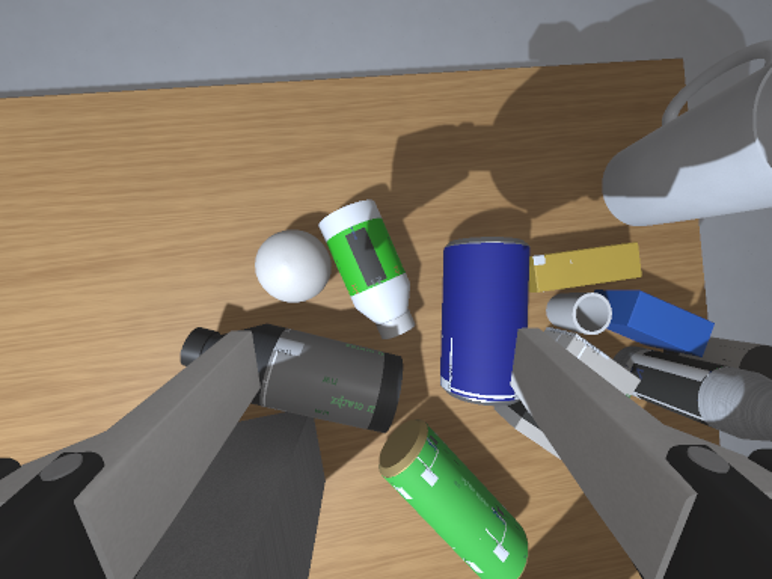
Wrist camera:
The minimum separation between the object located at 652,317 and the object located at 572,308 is 0.5 cm.
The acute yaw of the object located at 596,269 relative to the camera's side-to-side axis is 8 degrees.
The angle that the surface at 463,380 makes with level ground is 46 degrees.
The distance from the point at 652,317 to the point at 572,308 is 6.1 cm.
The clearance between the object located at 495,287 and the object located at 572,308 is 4.2 cm.
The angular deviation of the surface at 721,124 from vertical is 2 degrees.
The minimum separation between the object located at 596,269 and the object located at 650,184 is 3.0 cm.
